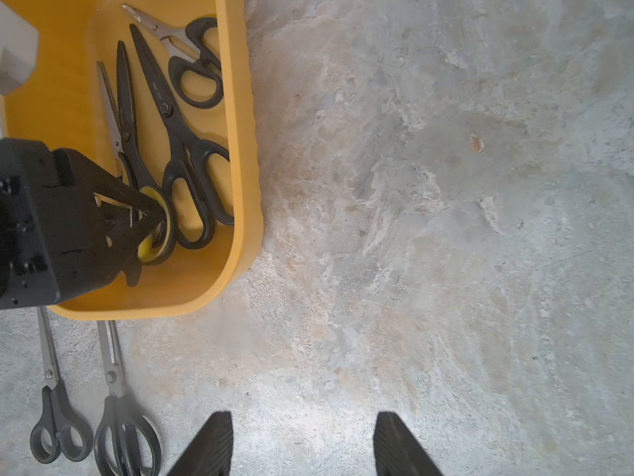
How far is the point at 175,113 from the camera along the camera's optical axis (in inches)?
9.49

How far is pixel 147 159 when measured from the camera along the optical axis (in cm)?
25.0

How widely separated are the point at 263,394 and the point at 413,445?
7.22 inches

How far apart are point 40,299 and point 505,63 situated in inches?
11.16

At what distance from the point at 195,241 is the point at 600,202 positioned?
0.27m

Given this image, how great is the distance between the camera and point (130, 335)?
0.850 ft

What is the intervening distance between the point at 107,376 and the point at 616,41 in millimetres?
422

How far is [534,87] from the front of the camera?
7.81 inches

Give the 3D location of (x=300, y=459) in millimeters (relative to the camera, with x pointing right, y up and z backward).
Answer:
(-13, -157, -228)

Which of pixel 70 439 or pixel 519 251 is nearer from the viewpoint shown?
pixel 519 251

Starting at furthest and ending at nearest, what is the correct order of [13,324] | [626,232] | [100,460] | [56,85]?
[13,324] > [100,460] > [56,85] > [626,232]

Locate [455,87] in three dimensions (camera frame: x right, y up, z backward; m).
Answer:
(0.088, 0.089, -0.207)

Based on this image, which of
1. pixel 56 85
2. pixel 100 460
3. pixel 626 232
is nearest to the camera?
pixel 626 232

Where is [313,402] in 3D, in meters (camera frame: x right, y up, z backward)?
(-0.003, -0.115, -0.227)

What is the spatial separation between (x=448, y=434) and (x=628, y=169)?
0.19 m

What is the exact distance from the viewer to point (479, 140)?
0.20 meters

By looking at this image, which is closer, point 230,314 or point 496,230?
point 496,230

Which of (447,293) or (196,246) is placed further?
(196,246)

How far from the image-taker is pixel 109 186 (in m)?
0.18

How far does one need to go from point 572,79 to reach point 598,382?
0.559 feet

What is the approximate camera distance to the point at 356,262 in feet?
0.72

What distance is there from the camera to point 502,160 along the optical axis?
7.95 inches

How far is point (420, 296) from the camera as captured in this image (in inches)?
8.34
